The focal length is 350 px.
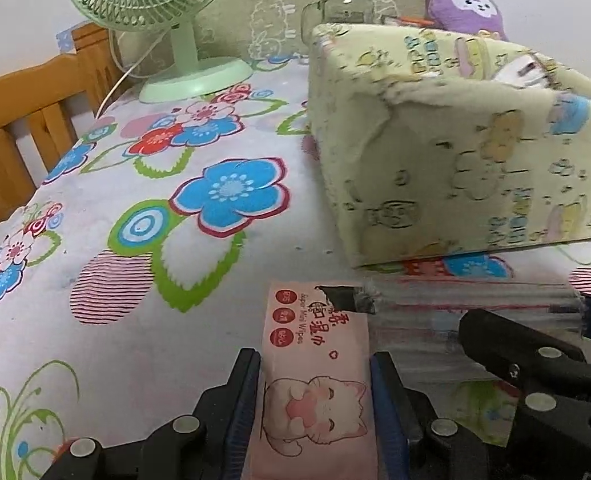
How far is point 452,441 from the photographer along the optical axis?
62 mm

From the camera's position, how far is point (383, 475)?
0.10 m

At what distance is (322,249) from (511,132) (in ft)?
0.38

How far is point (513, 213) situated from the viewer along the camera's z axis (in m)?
0.15

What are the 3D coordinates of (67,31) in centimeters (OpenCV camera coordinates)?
(-41.9, -39.1, 45.7)

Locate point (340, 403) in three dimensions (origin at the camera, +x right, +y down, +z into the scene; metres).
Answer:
(0.014, 0.053, 0.105)

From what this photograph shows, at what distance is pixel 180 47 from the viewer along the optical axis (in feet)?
1.43

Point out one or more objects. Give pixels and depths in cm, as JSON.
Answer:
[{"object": "purple plush", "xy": [466, 4], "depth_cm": 43.4}, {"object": "flowered sheet", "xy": [206, 281], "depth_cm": 18.0}]

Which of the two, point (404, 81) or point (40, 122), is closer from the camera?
point (404, 81)

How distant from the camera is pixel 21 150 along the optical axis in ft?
1.90

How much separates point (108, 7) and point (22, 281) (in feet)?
1.05

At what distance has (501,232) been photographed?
162 millimetres

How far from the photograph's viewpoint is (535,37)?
541 mm

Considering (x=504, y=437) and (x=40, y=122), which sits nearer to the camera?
(x=504, y=437)

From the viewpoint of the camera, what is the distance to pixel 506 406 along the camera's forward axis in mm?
114

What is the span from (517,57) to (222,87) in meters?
0.36

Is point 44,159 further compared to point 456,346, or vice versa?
point 44,159

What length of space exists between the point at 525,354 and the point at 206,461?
3.35 inches
